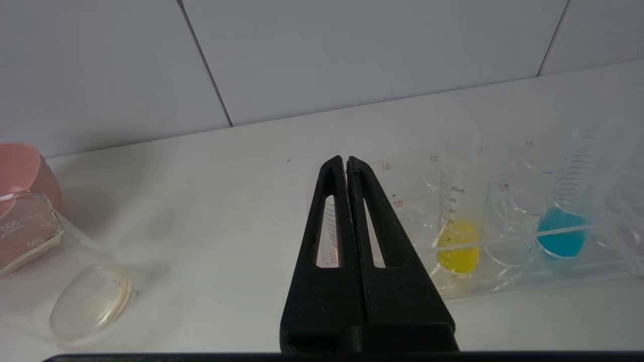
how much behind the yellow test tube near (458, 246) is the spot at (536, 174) 108 mm
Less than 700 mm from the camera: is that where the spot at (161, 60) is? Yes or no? Yes
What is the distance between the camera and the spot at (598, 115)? 360 mm
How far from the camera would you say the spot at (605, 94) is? 382 mm
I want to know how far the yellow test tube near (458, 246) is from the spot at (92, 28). 391 mm
